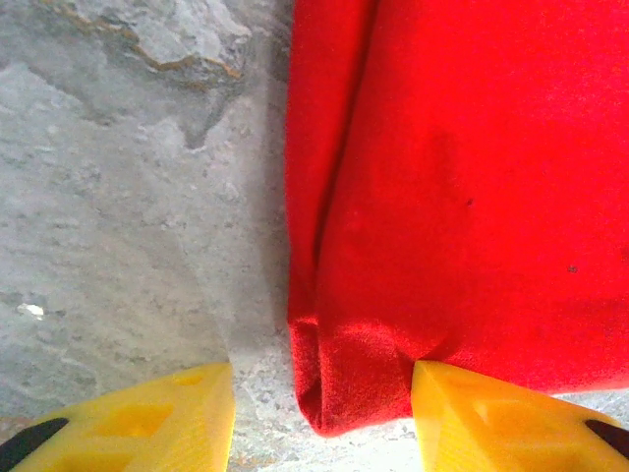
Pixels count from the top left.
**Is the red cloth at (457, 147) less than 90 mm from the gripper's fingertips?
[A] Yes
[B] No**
[A]

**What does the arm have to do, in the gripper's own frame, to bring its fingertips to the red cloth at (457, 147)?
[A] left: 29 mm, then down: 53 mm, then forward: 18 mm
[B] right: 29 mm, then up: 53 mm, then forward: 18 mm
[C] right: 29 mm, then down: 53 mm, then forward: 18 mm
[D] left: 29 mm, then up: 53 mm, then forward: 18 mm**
[B]

